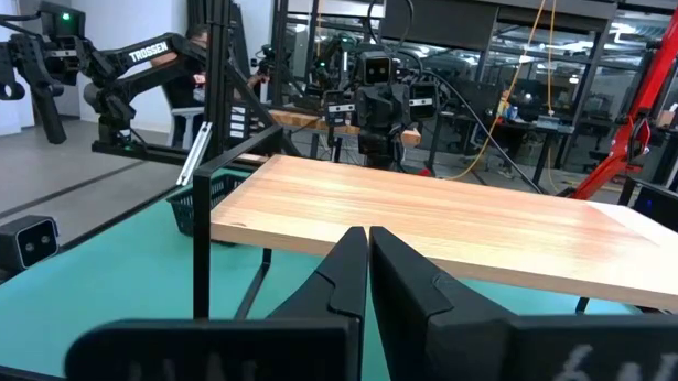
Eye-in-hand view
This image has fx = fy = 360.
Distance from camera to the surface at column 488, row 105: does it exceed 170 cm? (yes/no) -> Yes
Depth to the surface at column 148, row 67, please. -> 80.5 cm
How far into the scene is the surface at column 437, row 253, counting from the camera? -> 22.4 cm
